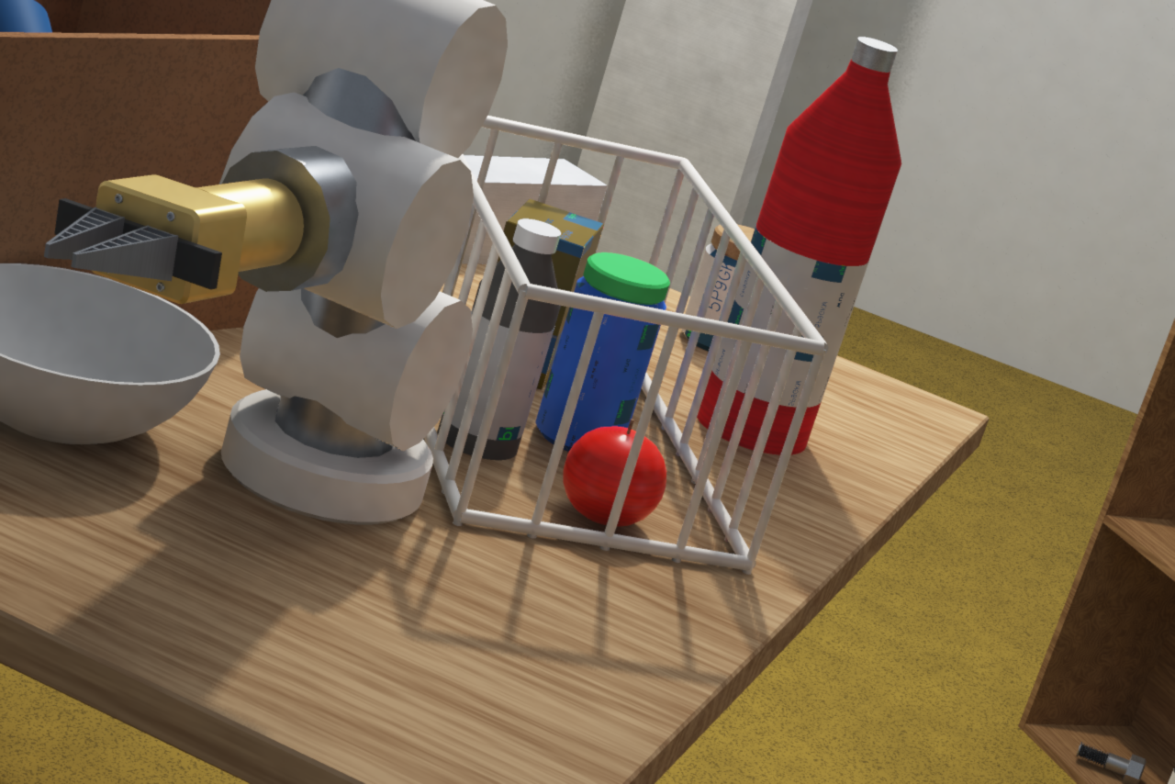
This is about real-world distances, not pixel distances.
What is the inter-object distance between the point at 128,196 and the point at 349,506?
35.3cm

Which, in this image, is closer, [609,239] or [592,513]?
[592,513]

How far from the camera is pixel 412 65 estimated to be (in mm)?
1466

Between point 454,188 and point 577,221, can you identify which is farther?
point 577,221

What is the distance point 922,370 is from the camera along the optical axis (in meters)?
4.352

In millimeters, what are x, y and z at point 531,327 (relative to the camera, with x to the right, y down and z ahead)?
(-38, -44, 1768)

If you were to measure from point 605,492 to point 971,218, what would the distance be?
2855 millimetres

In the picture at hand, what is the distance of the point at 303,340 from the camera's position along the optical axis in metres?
1.616

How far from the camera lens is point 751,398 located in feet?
5.891

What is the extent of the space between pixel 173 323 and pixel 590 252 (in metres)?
0.374

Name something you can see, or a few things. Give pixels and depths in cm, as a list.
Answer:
- bottle (816, 238): 190.5 cm
- jar (610, 352): 182.2 cm

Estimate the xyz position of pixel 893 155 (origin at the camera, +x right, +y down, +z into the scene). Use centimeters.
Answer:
(22.2, -17.2, 190.5)

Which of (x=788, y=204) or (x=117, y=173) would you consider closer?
(x=117, y=173)

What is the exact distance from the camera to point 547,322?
5.823 ft

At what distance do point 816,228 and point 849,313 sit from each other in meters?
0.083

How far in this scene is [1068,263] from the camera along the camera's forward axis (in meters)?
4.440

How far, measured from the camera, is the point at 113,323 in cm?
172.6

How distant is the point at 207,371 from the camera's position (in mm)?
1628
